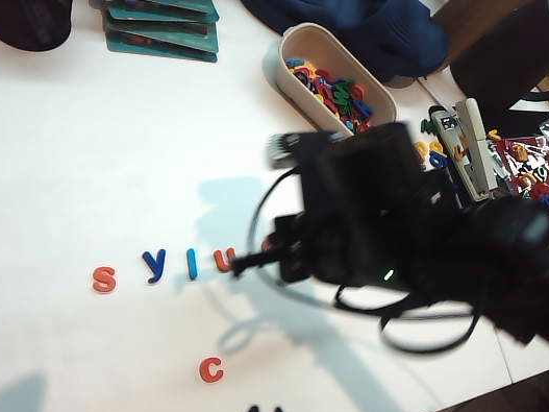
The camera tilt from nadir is 34°.
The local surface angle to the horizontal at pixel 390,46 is 73°.
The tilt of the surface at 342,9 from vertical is 79°.
